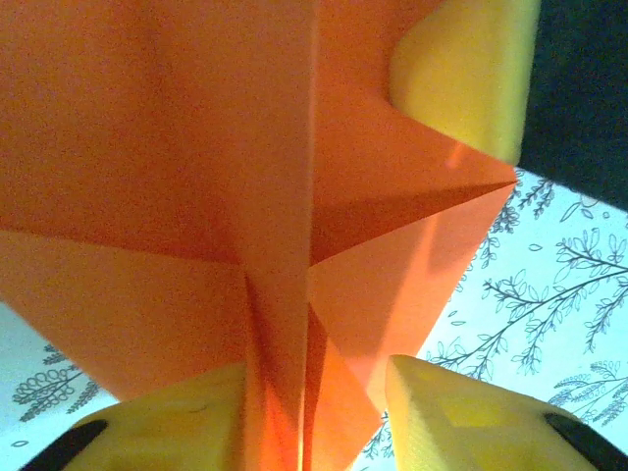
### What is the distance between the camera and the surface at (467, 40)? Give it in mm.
65

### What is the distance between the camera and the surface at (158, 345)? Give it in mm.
96

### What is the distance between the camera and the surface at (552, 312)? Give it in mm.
140

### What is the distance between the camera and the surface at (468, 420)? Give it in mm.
72

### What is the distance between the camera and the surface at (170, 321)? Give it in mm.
95

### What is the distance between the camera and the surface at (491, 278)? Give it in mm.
128

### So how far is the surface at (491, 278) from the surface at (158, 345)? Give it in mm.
105

